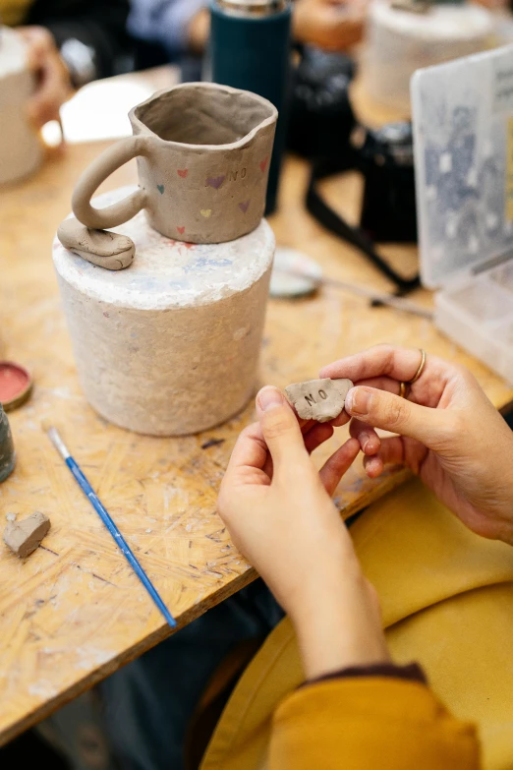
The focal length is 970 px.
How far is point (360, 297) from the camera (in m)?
0.854
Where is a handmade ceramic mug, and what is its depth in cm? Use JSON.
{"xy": [190, 165], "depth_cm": 61.3}
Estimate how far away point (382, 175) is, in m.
0.876
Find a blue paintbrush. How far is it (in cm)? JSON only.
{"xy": [109, 522], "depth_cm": 62.6}
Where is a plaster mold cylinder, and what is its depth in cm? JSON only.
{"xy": [167, 327], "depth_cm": 62.0}
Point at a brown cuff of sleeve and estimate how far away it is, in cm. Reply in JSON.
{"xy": [375, 672], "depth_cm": 50.3}
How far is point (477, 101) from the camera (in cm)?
78.4
